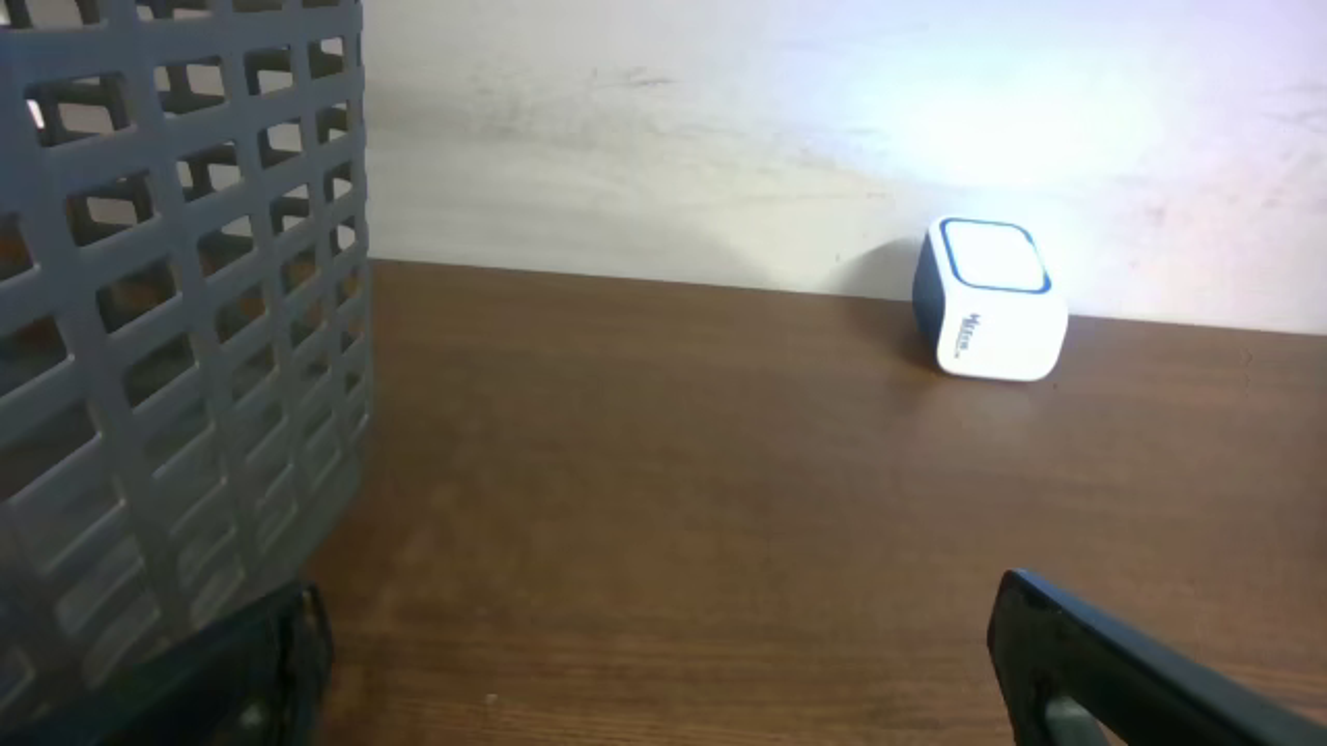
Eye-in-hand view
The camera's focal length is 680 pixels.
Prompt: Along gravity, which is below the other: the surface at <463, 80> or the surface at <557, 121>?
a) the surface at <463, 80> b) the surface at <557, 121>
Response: b

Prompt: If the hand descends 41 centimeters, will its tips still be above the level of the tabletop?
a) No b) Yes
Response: a

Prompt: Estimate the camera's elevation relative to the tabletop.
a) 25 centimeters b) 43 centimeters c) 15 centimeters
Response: a

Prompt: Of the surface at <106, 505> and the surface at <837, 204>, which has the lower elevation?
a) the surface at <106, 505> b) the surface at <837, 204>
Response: b

